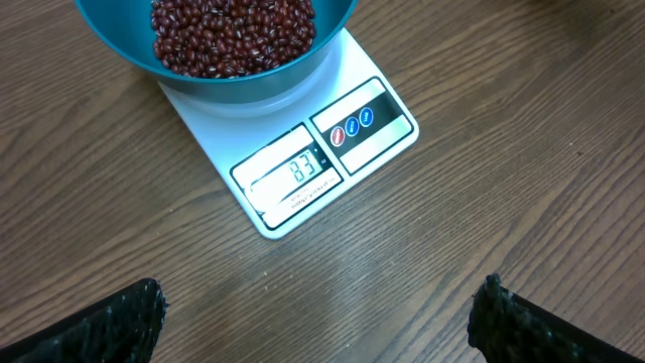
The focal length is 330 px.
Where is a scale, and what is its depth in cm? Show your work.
Pixel: (294, 145)
Endpoints: (214, 165), (370, 59)
Size in pixels = √((370 - 214)² + (165 - 59)²) = 189 px
Real size ≈ 15.1 cm
Depth = focal length · real size / size in pixels = 330 · 15.1 / 189 = 26.4 cm
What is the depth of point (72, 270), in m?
0.236
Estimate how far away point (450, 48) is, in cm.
30.3
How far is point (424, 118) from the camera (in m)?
0.285
